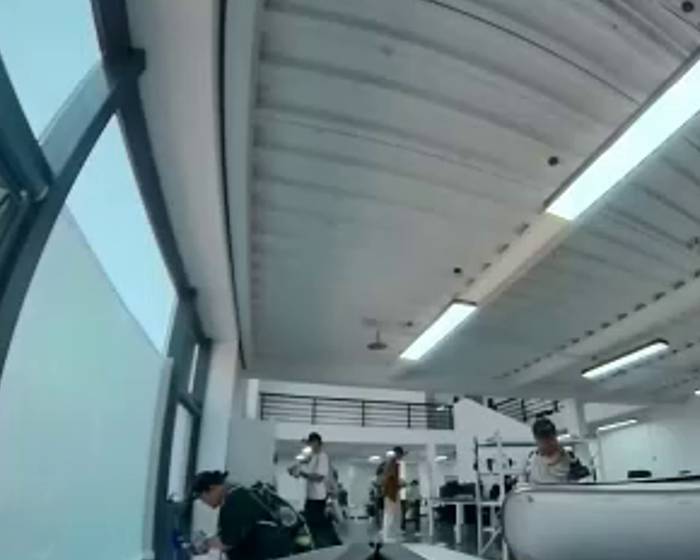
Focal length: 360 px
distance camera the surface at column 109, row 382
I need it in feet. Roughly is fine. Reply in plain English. The surface at column 109, row 382 is at a depth of 5 ft.
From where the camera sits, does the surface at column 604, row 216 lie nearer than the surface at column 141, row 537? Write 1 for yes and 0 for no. 0
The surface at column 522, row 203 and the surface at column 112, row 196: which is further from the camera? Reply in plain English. Ranking the surface at column 522, row 203 and the surface at column 112, row 196 by depth, the farther comes out as the surface at column 522, row 203.
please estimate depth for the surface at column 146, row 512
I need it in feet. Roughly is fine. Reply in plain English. The z-distance from the camera to the surface at column 146, row 512 is 6 ft.
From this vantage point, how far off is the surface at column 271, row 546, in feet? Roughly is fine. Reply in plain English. The surface at column 271, row 546 appears at a camera distance of 6 ft.
